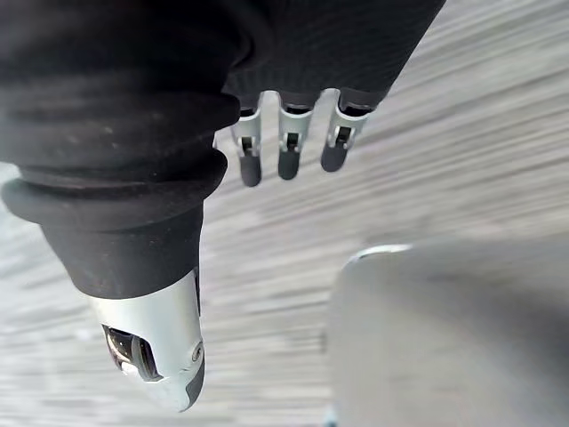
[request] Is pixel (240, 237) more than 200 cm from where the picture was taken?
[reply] No
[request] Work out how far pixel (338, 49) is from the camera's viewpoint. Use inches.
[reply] 2.9 in
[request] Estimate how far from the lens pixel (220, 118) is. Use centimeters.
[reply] 5.7 cm
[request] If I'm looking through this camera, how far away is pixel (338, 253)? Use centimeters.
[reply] 58.4 cm
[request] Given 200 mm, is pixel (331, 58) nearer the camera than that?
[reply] Yes
